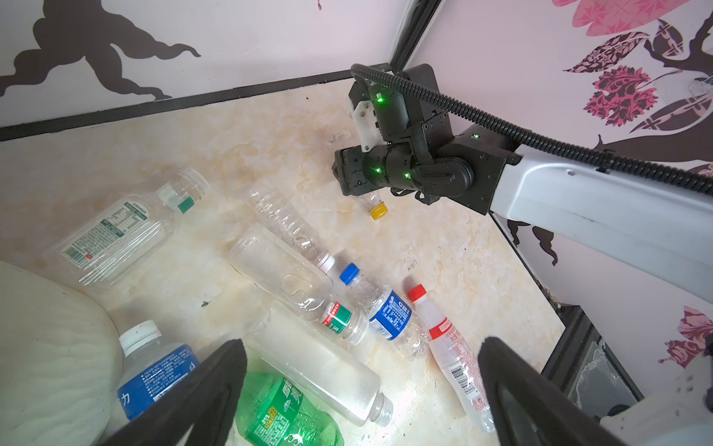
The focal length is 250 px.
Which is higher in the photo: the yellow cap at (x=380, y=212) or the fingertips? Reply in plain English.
In the photo, the yellow cap at (x=380, y=212) appears higher than the fingertips.
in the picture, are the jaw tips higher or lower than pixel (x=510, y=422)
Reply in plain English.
The jaw tips are higher in the picture.
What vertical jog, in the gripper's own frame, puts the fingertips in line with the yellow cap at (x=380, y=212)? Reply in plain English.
The TCP, moving up or down in gripper coordinates to center on the yellow cap at (x=380, y=212), needs to go 114 millimetres down.
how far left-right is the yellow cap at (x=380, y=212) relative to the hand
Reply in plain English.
The sideways correction needed to align the end effector with the yellow cap at (x=380, y=212) is 41 millimetres right.
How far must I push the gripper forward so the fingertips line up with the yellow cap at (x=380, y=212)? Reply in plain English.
Projected onto the approach axis, the distance from the fingertips to the yellow cap at (x=380, y=212) comes to 340 millimetres.
